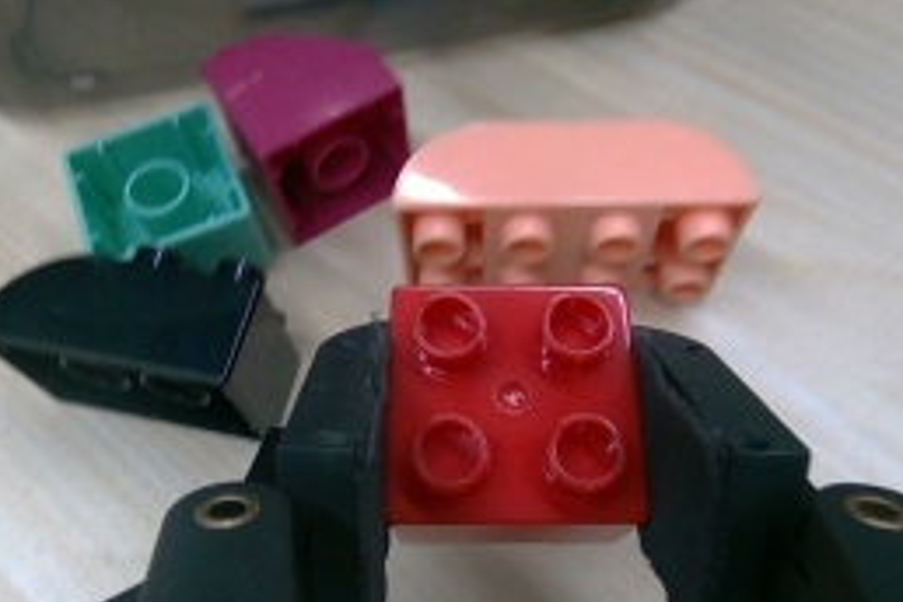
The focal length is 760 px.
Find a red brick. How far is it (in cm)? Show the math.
Location: (512, 411)
Edges: (516, 288), (516, 526)
Size in pixels = 526 − 288 = 238 px
Real size ≈ 3.2 cm
Distance from the camera = focal length × real size ÷ size in pixels = 760 × 3.2 ÷ 238 = 10.2 cm
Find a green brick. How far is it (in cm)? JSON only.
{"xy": [162, 194], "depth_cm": 15.7}
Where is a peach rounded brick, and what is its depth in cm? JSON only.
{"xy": [579, 197], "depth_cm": 13.3}
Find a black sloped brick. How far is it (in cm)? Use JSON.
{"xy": [141, 341], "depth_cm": 12.5}
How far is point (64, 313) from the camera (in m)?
0.128
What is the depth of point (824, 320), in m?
0.156
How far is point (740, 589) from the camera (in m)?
0.075
